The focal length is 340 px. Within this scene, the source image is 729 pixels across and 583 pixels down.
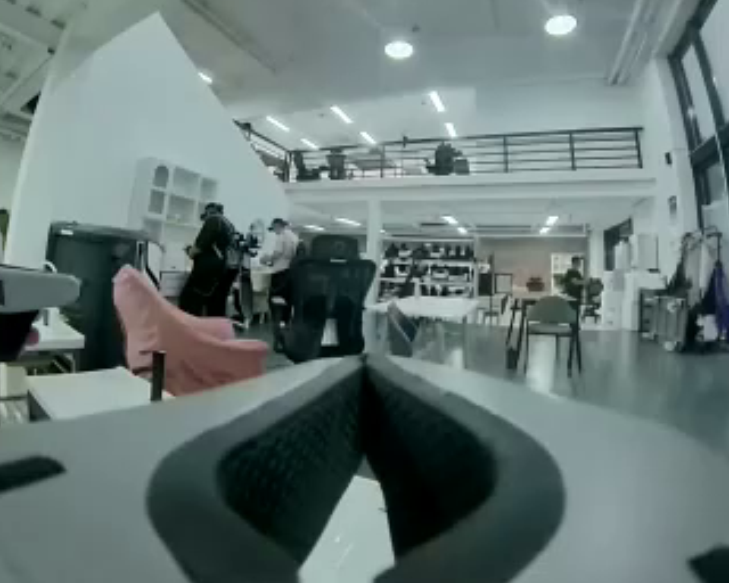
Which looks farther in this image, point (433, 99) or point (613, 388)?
point (433, 99)

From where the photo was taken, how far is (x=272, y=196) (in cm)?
508.9

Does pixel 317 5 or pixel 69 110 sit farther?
pixel 317 5

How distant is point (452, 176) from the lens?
5934mm

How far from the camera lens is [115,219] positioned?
288.0 centimetres

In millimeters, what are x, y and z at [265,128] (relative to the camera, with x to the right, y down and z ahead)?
(-2745, -4295, 8332)

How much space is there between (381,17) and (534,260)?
5.845 meters

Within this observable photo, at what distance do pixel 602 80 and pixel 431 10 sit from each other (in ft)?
11.624

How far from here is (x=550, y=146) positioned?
5.321 meters

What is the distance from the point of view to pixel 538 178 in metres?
5.251

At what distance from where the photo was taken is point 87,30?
4.611ft

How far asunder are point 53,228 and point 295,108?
22.821 ft

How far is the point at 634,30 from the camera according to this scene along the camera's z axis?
3.213m

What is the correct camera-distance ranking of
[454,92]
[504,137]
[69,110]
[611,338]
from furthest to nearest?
[454,92] > [504,137] > [611,338] > [69,110]

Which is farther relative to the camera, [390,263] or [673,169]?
[390,263]

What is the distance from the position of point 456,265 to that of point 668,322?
3.521 metres

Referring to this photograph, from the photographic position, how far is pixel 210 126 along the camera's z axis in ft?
12.248

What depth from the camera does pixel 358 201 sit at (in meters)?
6.722

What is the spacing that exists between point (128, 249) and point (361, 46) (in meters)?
6.095

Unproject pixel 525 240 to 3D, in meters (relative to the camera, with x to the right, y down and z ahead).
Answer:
(3.498, -0.988, 7.045)

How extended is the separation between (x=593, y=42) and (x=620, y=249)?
12.463 ft

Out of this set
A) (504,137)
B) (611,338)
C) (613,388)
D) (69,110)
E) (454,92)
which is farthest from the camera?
(454,92)

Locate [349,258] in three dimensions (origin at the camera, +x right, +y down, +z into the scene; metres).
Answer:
(-0.086, -0.187, 1.983)
